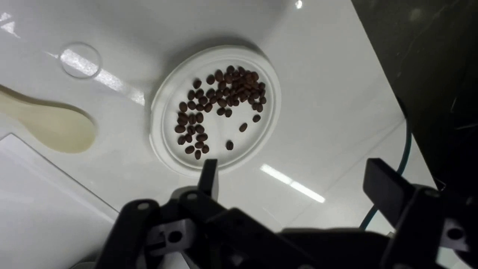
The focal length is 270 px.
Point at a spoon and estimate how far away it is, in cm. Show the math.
Location: (63, 126)
Opposite edges: (39, 141), (50, 101)
Apparent size = sqrt((50 - 39)^2 + (141 - 101)^2) = 41 px
True size: about 3.4 cm
Distance from the camera = focal length * true size / apparent size = 270 * 3.4 / 41 = 22.4 cm
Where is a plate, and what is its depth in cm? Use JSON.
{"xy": [159, 123], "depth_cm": 25.4}
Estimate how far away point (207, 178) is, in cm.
13.3
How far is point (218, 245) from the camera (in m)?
0.094
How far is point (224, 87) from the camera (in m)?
0.281
